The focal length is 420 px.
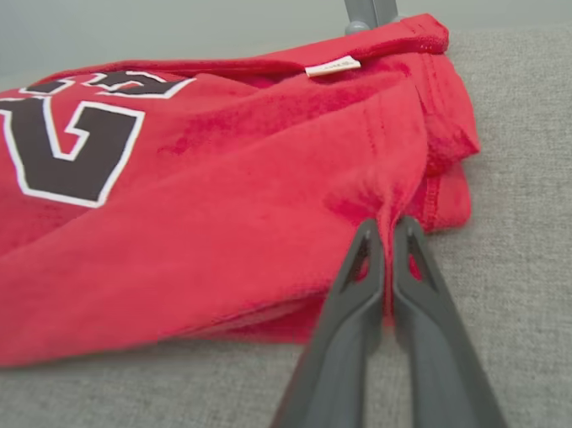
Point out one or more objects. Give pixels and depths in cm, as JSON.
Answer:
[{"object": "cloth", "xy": [171, 232], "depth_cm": 14.8}]

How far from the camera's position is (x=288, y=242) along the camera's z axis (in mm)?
131

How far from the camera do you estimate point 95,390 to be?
153mm

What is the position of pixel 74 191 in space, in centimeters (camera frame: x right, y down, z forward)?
(-7.9, -0.9, 17.6)

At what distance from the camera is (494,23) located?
1.594 feet

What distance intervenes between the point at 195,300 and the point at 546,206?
0.121 m

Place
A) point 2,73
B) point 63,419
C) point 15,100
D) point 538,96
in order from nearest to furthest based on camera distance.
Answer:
point 63,419
point 538,96
point 15,100
point 2,73

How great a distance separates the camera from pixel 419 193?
13.3 centimetres

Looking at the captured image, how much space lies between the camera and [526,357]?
10.5 centimetres

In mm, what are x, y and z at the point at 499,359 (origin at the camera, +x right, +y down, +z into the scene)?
(59, 41, 108)

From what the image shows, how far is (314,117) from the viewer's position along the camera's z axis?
16.7cm

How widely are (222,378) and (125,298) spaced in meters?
0.040

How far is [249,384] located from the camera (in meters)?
0.132

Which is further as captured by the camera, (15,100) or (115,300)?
(15,100)

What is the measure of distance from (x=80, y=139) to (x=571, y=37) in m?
0.251

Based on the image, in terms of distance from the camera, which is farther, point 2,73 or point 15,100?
point 2,73

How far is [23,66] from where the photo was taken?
930 millimetres
